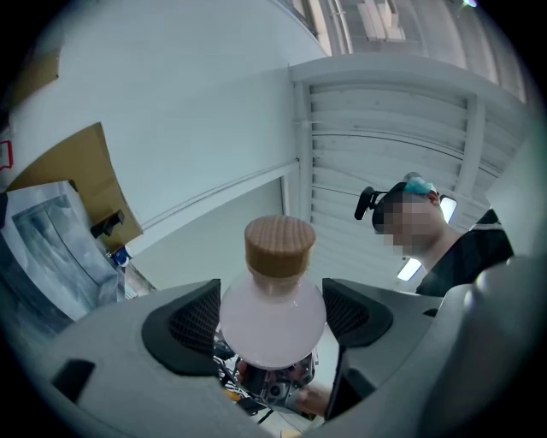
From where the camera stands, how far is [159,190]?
1.886 ft

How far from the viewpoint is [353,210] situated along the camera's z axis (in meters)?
1.75

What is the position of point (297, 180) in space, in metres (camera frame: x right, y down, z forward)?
(0.354, -0.518, 1.787)

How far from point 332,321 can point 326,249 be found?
2575mm

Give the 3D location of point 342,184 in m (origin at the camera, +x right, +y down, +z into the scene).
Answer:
(0.986, -0.467, 1.681)

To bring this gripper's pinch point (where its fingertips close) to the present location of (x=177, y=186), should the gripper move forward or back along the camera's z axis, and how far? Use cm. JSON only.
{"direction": "forward", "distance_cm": 54.4}

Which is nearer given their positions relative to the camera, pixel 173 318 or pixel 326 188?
pixel 173 318

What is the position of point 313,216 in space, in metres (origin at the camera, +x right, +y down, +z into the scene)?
(0.711, -0.019, 2.223)

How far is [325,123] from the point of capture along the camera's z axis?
141.5cm

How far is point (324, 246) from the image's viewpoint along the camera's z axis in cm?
237.5

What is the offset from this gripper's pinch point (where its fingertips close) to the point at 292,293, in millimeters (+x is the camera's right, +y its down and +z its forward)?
(3, -11, -46)

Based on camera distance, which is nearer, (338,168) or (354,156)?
(354,156)

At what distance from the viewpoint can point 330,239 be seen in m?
2.22

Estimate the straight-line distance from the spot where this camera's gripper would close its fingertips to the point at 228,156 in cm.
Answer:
98.3

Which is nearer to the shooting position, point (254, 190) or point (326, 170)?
point (254, 190)

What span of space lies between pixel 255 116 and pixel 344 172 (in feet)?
4.35

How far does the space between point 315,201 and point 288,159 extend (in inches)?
34.65

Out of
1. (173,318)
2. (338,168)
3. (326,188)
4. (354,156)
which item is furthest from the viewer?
(326,188)

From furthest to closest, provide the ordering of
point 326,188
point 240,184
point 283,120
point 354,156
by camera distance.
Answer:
1. point 326,188
2. point 354,156
3. point 283,120
4. point 240,184

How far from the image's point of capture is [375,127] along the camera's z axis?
1.08 m

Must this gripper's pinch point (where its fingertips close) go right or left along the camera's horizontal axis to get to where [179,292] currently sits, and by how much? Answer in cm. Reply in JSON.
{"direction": "left", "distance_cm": 5.8}

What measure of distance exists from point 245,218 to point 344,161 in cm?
148.1

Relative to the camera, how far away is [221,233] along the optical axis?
1232 millimetres

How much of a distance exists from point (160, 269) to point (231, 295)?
1.20 m

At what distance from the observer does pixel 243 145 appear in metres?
0.96

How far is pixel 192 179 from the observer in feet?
2.37

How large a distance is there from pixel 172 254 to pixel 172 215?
44.0 cm
